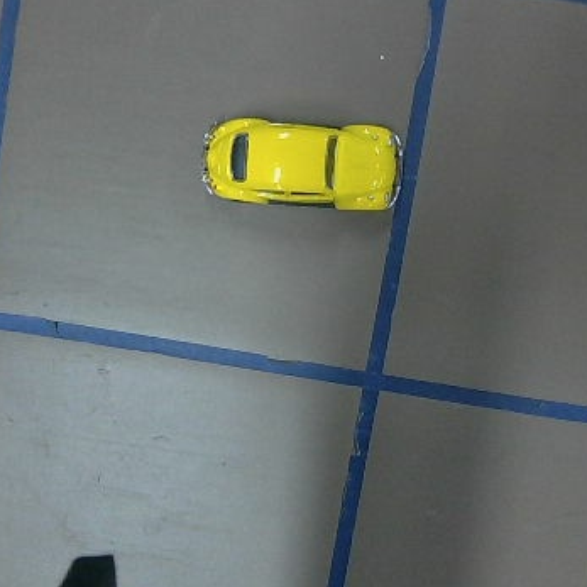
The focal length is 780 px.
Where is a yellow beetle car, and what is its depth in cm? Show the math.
Pixel: (259, 163)
Endpoints: (203, 158), (399, 169)
Span in pixels = √((399 - 203)² + (169 - 158)²) = 196 px
True span ≈ 11.0 cm
Distance from the camera = focal length · true span / span in pixels = 780 · 11.0 / 196 = 43.8 cm
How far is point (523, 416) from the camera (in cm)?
47.0
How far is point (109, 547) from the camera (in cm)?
47.9
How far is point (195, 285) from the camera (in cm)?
46.5
